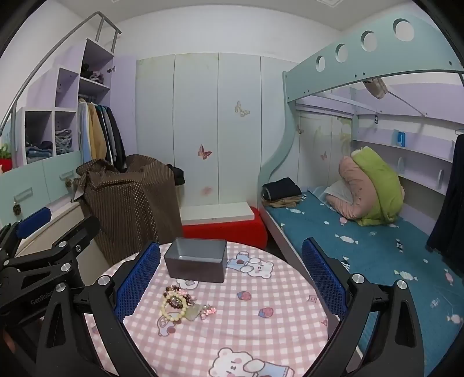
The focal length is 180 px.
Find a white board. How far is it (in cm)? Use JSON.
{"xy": [239, 90], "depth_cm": 145.0}
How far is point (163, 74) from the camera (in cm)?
131.2
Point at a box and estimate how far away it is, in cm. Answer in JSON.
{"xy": [202, 262], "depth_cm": 38.4}
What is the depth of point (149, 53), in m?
1.213
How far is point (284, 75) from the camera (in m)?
1.383
